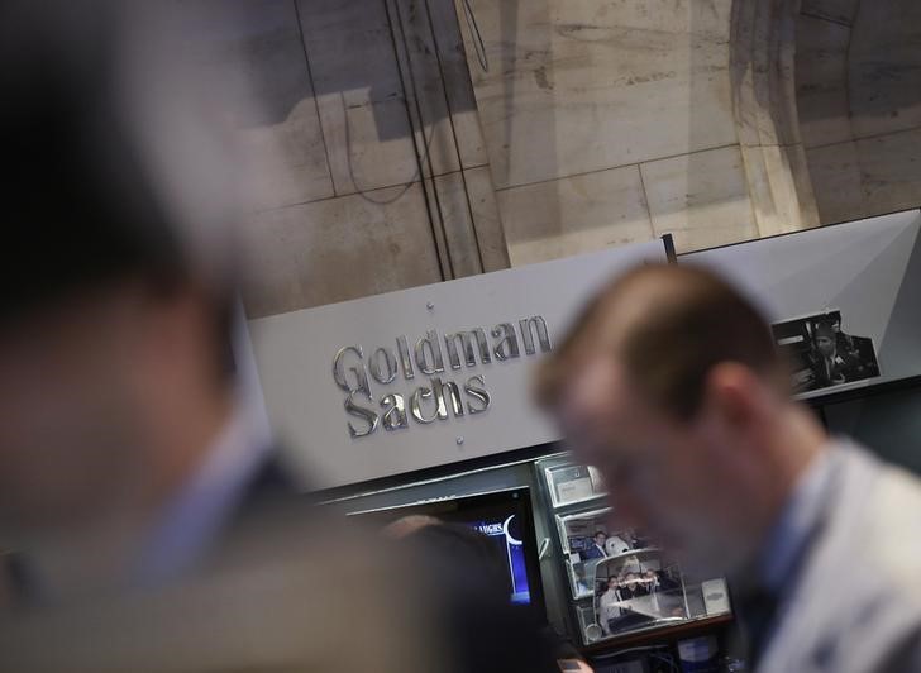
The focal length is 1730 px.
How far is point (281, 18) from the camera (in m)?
3.769
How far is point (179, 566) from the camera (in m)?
1.270
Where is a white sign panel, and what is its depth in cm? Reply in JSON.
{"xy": [421, 370], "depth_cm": 334.1}
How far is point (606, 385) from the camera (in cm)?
143.4
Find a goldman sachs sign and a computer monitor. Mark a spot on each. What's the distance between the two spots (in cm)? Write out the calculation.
Goldman sachs sign: at (429, 373), depth ~ 333.8 cm
Computer monitor: at (492, 525), depth ~ 299.3 cm
Difference across the image ~ 28.1 cm
Depth difference = 333.8 - 299.3 = 34.5 cm
Straight-line distance = sqrt(difference across the image**2 + depth difference**2) = sqrt(28.1**2 + 34.5**2) = 44.5 cm
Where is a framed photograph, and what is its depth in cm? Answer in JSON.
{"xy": [824, 352], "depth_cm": 344.6}
